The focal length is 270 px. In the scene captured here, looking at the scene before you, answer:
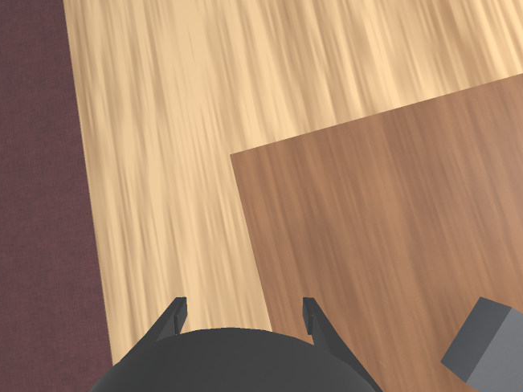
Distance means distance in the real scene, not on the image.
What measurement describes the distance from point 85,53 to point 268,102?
0.136 metres

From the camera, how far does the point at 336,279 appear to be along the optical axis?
15.8 centimetres

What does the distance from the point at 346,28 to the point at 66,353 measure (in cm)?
119.5

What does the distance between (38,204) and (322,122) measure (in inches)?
45.92

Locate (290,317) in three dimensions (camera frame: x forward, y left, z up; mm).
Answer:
(157, -17, -71)

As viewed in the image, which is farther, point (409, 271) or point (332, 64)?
point (332, 64)

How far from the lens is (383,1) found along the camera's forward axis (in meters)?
0.177

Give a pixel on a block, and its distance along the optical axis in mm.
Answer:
(497, 352), 128 mm

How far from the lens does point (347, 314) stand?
15.5 cm

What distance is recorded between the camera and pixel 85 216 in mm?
942

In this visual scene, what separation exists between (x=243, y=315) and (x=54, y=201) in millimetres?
1091

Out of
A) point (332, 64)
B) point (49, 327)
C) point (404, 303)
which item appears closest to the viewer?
point (404, 303)

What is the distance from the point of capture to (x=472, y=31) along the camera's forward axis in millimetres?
170

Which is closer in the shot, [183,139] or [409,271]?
[409,271]

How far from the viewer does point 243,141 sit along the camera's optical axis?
0.174 metres

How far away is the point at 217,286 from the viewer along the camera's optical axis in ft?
0.537

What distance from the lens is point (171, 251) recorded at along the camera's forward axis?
0.554ft

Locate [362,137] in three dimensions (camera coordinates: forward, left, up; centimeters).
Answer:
(16.7, -6.1, 3.6)
